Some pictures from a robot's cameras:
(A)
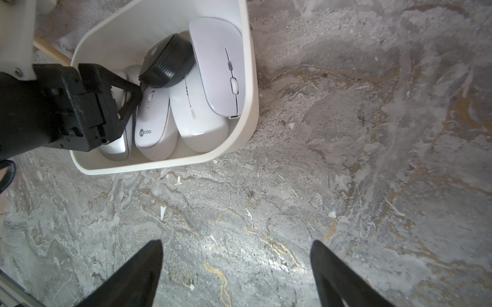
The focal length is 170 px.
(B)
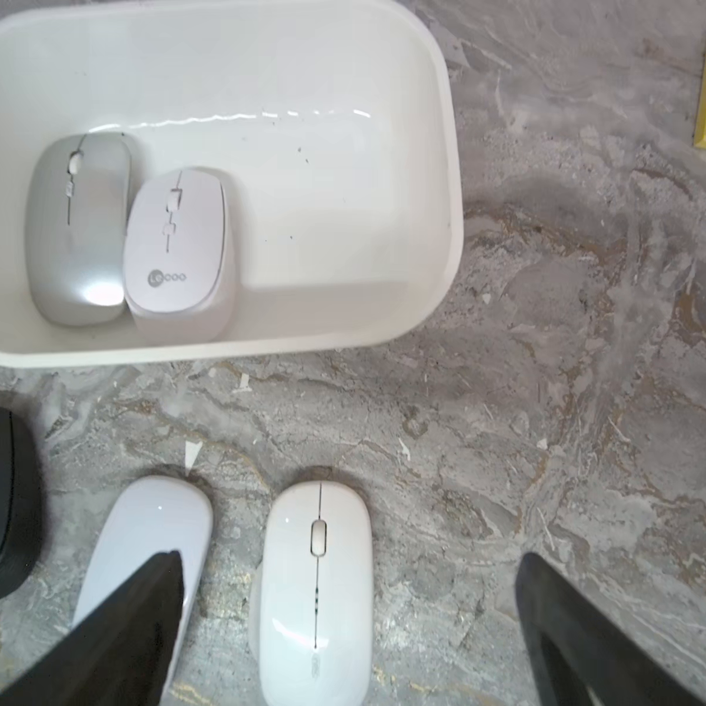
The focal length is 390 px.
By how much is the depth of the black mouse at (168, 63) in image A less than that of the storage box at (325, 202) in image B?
7.5cm
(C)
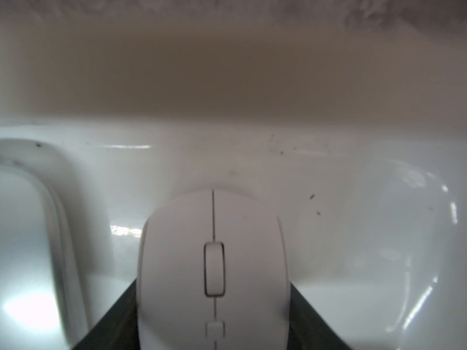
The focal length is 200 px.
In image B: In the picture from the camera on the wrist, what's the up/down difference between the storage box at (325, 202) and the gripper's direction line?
Up by 5.3cm
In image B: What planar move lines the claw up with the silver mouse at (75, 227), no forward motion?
Left by 15.8cm / up by 4.5cm
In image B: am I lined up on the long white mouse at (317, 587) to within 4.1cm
No
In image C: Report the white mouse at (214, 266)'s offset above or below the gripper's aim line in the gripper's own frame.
Up by 2.9cm
